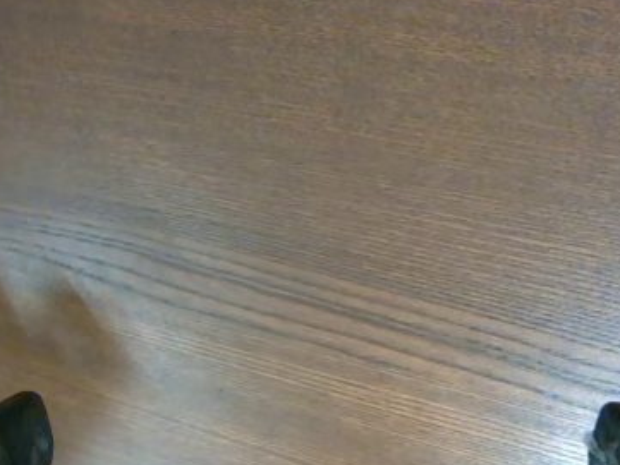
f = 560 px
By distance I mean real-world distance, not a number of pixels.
The vector from pixel column 191, row 307 to pixel column 409, row 326 has a length of 4.4 inches.
Pixel column 224, row 450 and pixel column 201, row 160 are 6.2 inches apart.
Seen from the camera, pixel column 201, row 160 lies at a depth of 10.6 inches.
In terms of distance to the camera, between pixel column 224, row 450 and pixel column 409, row 326 the larger belongs to pixel column 224, row 450.
The distance between the lens and pixel column 468, row 158 is 9.1 inches.
Looking through the camera, pixel column 291, row 450 is about 11.5 inches away.
Judging by eye, pixel column 191, row 307 is 11.4 inches from the camera.
